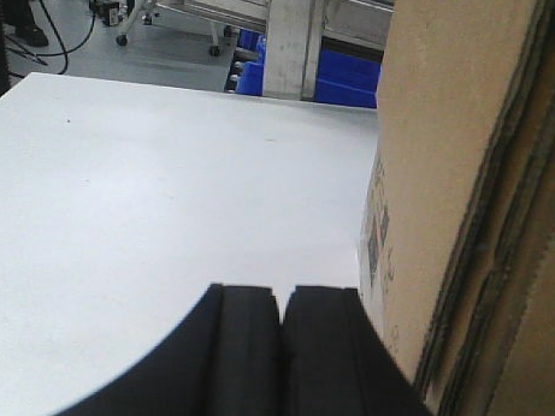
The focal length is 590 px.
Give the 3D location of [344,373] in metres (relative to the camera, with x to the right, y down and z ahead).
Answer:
(0.010, 0.024, 0.086)

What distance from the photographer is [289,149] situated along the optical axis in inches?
23.91

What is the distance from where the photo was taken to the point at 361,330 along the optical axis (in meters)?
0.097

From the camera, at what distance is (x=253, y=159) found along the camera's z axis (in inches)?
22.78

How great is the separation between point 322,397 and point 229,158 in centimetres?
50.3

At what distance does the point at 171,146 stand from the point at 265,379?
1.703ft

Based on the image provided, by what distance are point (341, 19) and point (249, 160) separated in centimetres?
27.7

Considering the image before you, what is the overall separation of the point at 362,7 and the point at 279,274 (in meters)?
0.443

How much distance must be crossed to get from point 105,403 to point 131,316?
31.0 centimetres

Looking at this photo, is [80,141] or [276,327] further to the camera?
[80,141]

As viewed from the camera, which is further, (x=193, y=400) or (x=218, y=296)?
(x=218, y=296)

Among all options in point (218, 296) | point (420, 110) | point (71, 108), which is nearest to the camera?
point (218, 296)

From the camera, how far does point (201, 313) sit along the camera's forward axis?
3.94 inches

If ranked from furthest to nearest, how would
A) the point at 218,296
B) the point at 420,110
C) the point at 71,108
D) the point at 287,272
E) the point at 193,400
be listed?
the point at 71,108
the point at 287,272
the point at 420,110
the point at 218,296
the point at 193,400

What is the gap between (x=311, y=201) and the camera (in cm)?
51.9

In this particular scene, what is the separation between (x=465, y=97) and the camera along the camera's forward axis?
14.9 centimetres

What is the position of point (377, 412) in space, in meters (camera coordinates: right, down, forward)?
(0.013, 0.027, 0.079)

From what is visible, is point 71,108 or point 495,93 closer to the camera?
point 495,93

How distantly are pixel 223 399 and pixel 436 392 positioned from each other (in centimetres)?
8.7

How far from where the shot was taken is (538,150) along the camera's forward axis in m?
0.116

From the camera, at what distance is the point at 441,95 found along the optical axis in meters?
0.178

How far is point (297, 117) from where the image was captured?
0.684 m

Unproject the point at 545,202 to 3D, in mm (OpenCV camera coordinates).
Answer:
(52, -1, 116)
